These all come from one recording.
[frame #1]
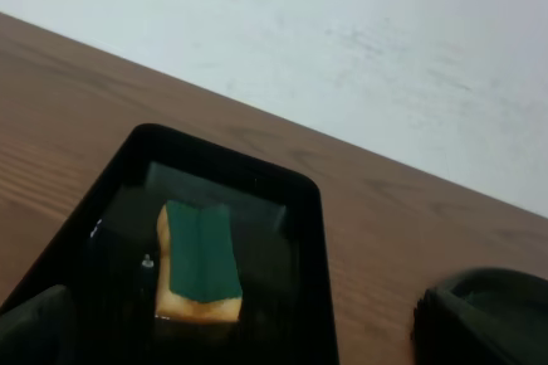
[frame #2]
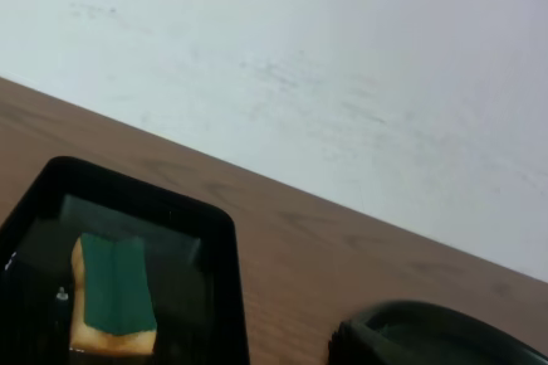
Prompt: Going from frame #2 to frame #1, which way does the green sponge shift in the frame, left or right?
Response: Right.

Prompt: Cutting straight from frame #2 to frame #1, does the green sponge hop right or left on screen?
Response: Right.

